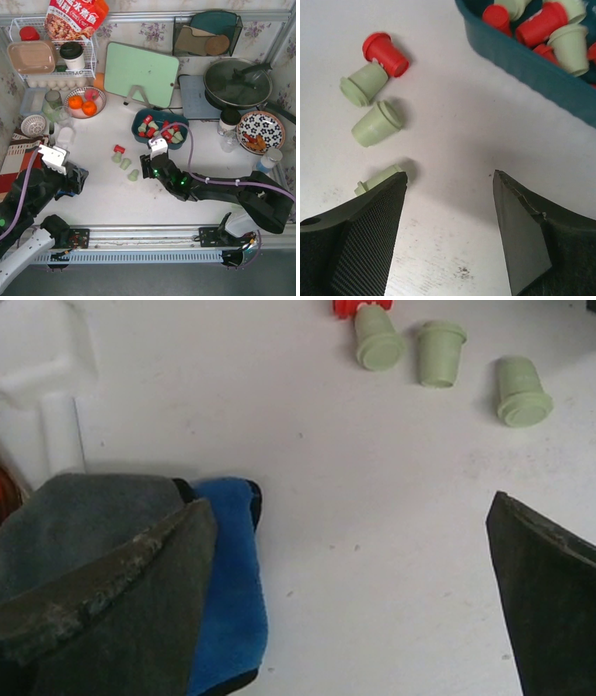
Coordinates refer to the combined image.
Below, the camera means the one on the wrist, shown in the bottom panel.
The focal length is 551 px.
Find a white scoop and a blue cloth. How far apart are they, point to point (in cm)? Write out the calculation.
White scoop: pixel (39, 352), depth ~ 40.3 cm
Blue cloth: pixel (222, 590), depth ~ 34.4 cm
Difference across the image ~ 21.4 cm
Depth difference = 40.3 - 34.4 = 5.9 cm
Straight-line distance = sqrt(difference across the image**2 + depth difference**2) = sqrt(21.4**2 + 5.9**2) = 22.2 cm
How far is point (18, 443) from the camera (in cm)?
42.1
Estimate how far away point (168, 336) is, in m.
0.449
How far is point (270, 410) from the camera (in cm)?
41.8
